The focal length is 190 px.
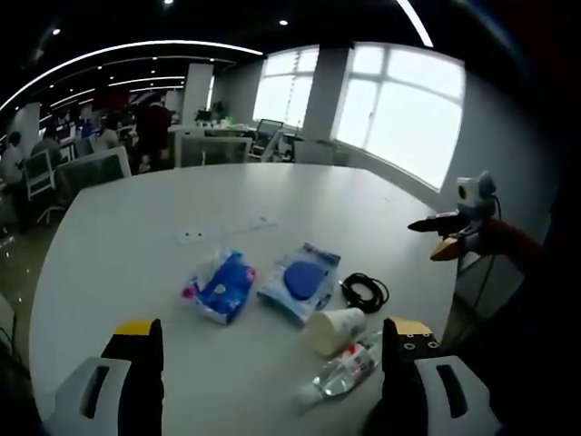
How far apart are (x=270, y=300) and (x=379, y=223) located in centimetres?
53.7

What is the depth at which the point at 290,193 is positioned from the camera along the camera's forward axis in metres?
0.747

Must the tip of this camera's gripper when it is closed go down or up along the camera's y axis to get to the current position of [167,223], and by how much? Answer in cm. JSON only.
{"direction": "up", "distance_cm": 7.0}

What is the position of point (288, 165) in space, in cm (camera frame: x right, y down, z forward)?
(3.9, -37.2, 106.0)

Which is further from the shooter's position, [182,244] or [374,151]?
[374,151]

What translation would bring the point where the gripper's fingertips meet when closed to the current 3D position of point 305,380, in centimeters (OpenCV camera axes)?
(3.9, 17.5, 10.2)

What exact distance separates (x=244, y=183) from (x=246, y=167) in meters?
0.206

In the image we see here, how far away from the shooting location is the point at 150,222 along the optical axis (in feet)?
1.529

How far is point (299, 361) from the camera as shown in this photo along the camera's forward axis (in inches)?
9.97

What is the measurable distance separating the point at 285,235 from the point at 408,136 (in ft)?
7.603

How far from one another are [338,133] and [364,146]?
571mm

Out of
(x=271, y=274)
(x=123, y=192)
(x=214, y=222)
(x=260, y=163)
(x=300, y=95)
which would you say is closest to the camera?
(x=271, y=274)

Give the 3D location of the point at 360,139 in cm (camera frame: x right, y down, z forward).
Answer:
(116.6, -134.1, 242.5)

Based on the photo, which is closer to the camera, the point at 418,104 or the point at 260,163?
the point at 260,163

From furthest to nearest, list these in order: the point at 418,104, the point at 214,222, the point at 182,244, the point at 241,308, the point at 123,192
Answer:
the point at 418,104
the point at 123,192
the point at 214,222
the point at 182,244
the point at 241,308

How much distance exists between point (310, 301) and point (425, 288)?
1.172 feet

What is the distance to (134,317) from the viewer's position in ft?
0.808

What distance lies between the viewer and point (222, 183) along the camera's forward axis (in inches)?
29.16

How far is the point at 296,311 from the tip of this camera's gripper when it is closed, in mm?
217

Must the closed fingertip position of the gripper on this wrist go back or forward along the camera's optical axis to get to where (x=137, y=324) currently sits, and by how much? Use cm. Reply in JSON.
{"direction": "back", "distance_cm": 4.9}

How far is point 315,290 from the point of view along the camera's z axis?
36.3 cm

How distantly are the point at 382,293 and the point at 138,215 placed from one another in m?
0.713

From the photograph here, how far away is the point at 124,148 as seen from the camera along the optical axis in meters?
0.620

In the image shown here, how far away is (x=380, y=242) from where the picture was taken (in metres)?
0.558

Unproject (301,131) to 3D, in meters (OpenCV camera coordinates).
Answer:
(0.380, -1.846, 3.223)

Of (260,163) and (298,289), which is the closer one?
(298,289)

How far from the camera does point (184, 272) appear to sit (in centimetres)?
36.1
